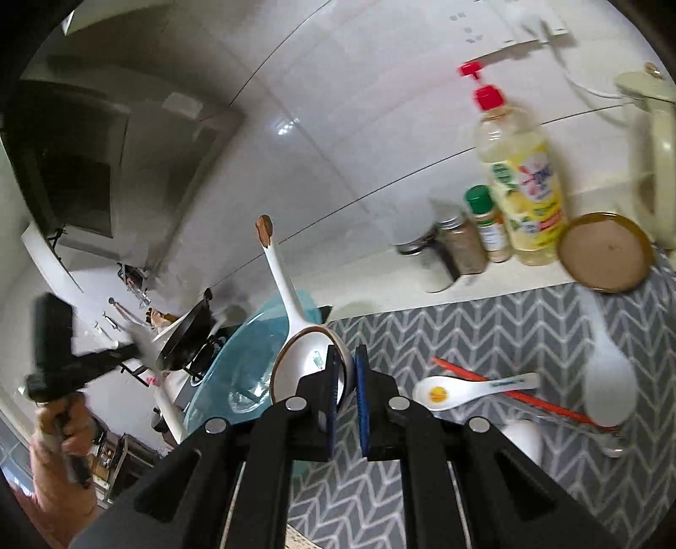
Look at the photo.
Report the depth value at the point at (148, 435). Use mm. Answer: About 1306 mm
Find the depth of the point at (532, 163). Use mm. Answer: About 198 mm
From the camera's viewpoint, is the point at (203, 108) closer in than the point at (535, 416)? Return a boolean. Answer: False
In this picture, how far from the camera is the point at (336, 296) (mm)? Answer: About 568 mm
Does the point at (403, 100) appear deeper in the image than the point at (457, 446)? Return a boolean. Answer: True
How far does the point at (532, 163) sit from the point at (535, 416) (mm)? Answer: About 253 mm
